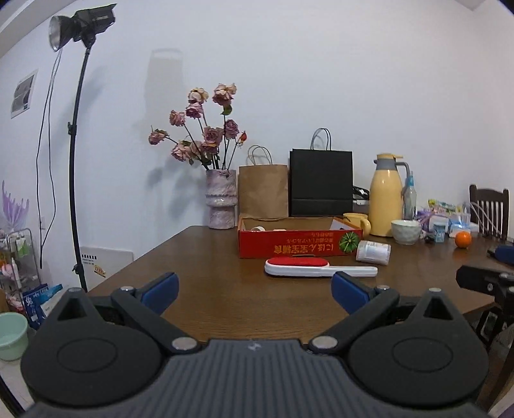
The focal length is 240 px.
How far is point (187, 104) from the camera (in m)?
1.015
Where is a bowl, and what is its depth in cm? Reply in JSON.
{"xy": [405, 231], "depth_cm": 66.4}
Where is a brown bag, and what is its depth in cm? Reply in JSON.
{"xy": [263, 185], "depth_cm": 98.6}
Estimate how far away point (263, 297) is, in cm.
38.9
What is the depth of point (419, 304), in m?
0.071
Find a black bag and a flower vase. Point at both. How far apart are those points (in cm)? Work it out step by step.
Black bag: pixel (320, 176), depth ≈ 92.2 cm
Flower vase: pixel (222, 190), depth ≈ 93.5 cm
Gap across the image ≈ 39.3 cm
Depth gap = 93.5 - 92.2 = 1.3 cm
Straight-line distance = √(gap across the image² + depth gap²) = √(39.3² + 1.3²) = 39.3 cm
